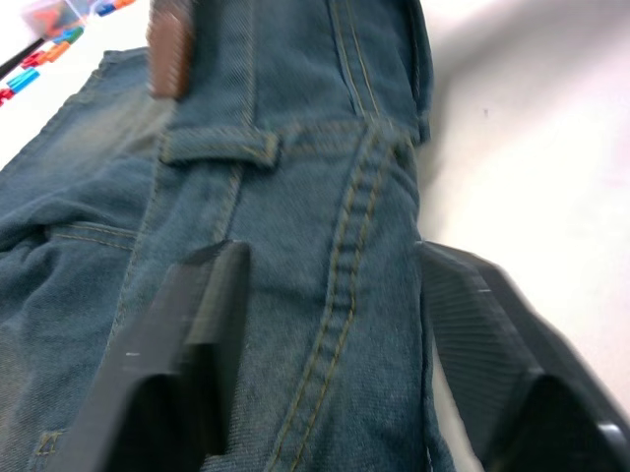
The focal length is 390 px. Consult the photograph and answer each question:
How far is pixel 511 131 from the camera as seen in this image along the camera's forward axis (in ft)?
0.57

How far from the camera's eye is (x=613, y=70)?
17.4cm

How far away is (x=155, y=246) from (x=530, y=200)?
0.498 feet

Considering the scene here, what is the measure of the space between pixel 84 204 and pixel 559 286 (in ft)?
0.73

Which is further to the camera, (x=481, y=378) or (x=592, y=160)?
(x=592, y=160)

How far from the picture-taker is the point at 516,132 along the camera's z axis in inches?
6.79

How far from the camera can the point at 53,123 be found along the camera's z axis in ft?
1.27

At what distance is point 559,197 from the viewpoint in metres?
0.15

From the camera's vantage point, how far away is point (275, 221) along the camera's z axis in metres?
0.14

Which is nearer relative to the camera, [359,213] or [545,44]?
[359,213]

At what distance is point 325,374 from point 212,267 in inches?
2.23

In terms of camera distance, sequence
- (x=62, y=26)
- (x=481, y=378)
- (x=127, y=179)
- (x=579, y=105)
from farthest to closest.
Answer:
1. (x=62, y=26)
2. (x=127, y=179)
3. (x=579, y=105)
4. (x=481, y=378)

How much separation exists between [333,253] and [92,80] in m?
0.43

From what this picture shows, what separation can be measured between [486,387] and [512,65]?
0.19 m

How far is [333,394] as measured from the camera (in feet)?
0.36

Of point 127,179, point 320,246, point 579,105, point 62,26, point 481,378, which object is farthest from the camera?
point 62,26

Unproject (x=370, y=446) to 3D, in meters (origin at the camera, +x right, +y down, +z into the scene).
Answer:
(0.016, 0.056, 0.102)

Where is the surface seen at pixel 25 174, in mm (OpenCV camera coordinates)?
(-248, -53, 333)

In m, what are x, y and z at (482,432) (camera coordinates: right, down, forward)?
(0.030, 0.034, 0.067)

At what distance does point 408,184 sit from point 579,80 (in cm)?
10.7

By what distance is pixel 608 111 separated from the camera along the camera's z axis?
0.529 feet

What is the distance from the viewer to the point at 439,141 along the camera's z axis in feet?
0.60

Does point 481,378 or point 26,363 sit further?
point 26,363
